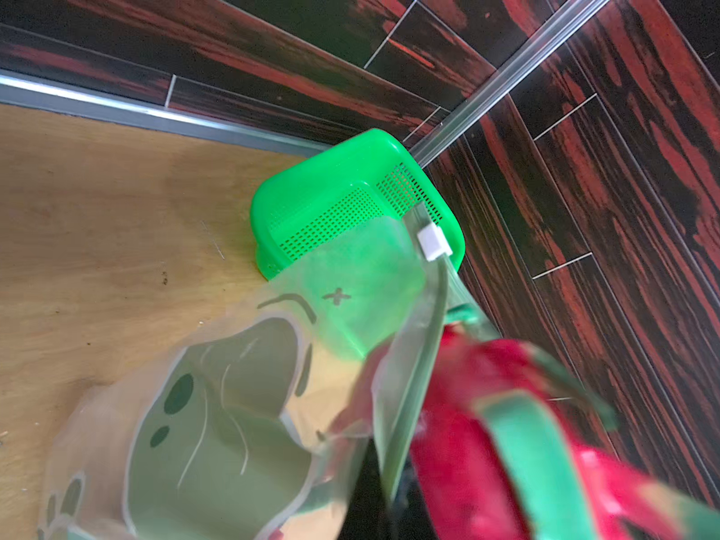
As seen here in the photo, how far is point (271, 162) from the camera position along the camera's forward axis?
0.478 meters

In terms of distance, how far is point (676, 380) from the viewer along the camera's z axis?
0.447 meters

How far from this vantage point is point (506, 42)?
505mm

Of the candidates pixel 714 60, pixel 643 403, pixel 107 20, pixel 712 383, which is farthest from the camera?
pixel 643 403

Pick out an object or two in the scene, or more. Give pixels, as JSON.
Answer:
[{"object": "bright green plastic basket", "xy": [335, 186]}, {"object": "small white slider", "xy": [433, 243]}]

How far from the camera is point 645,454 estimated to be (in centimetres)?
48.5

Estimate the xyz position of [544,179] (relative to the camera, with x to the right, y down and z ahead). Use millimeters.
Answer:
(347, -158, 547)

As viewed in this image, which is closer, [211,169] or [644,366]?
[211,169]

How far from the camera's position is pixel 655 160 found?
1.444ft

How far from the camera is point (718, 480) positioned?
16.70 inches

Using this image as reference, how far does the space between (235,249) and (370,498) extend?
0.364 meters

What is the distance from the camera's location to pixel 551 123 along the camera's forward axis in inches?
20.86

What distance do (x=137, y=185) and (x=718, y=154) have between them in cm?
75.3

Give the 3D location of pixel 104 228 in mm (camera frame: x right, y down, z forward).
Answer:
(-249, -38, 315)

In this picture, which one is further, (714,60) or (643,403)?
(643,403)

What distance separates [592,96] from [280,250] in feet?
1.848

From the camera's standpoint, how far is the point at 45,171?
12.02 inches

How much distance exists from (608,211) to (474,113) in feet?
1.003
